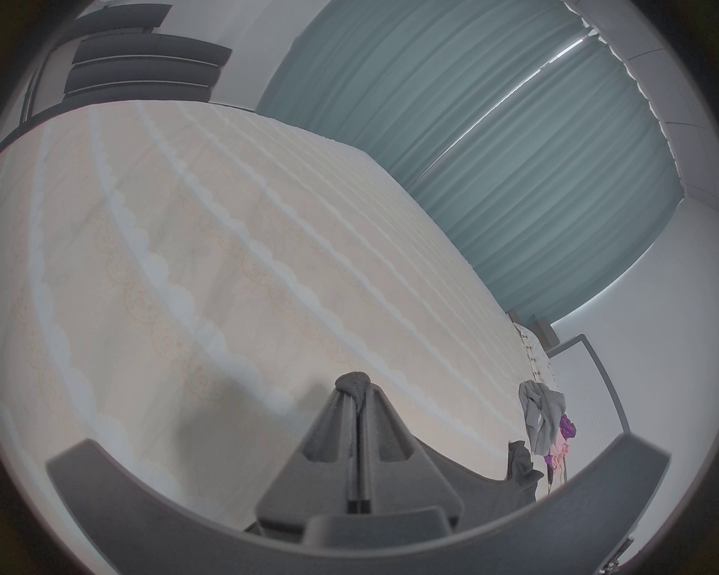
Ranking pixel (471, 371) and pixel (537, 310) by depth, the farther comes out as pixel (537, 310).
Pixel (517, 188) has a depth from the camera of 101 centimetres.
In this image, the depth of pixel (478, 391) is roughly 27 centimetres.
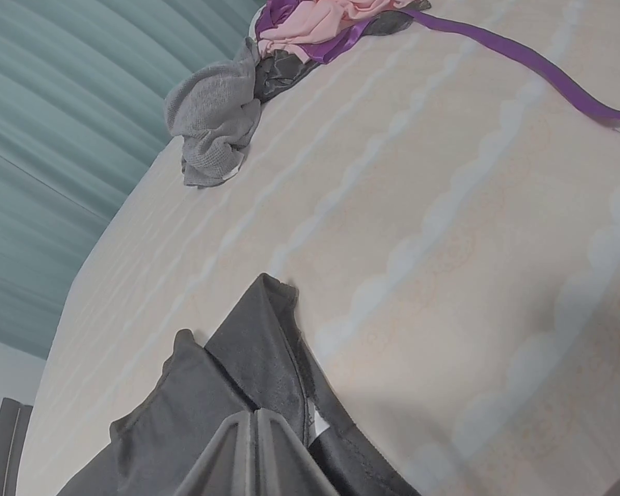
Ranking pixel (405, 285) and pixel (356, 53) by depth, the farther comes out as pixel (356, 53).
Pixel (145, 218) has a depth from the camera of 58 centimetres.
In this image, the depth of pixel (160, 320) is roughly 25 centimetres.
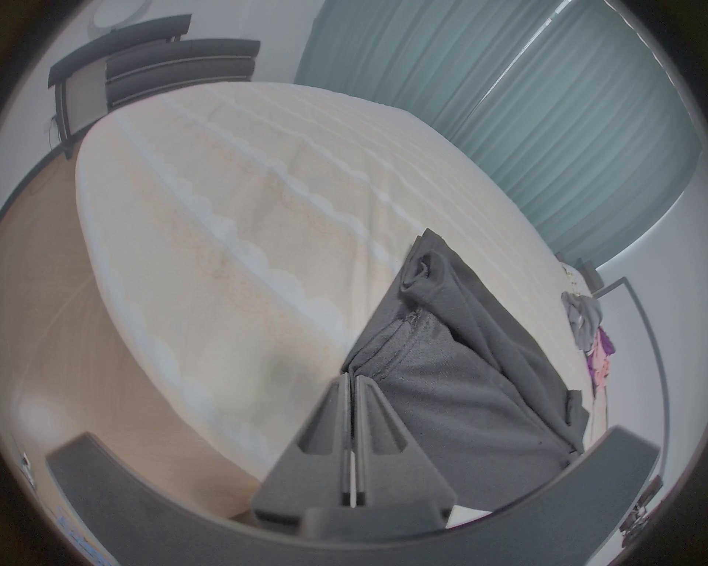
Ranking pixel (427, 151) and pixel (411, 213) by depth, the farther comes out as pixel (427, 151).
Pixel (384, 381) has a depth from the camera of 10 centimetres.
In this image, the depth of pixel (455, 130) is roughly 110 centimetres.
